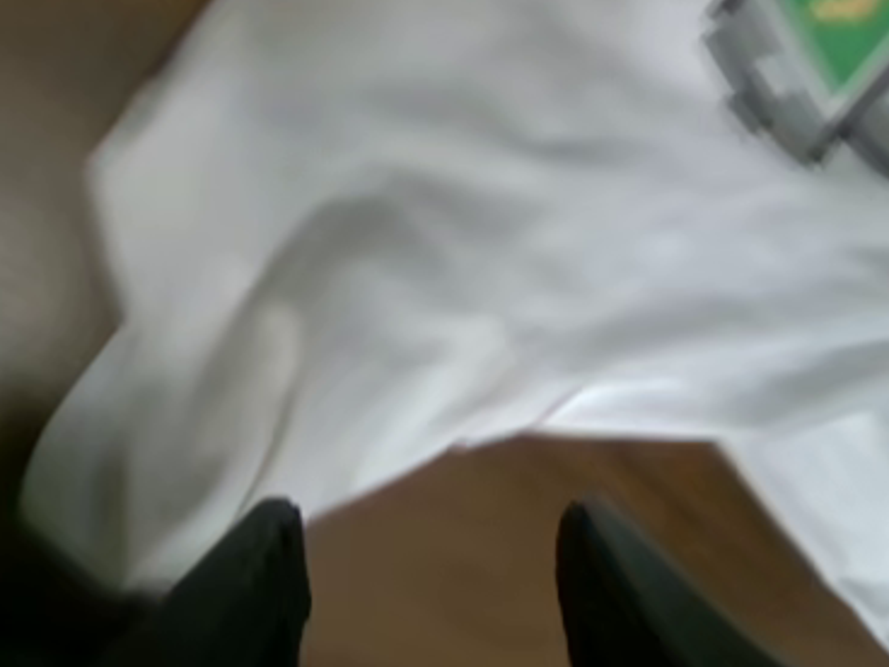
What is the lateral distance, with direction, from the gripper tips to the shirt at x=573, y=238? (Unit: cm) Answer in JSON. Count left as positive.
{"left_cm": -5.2}
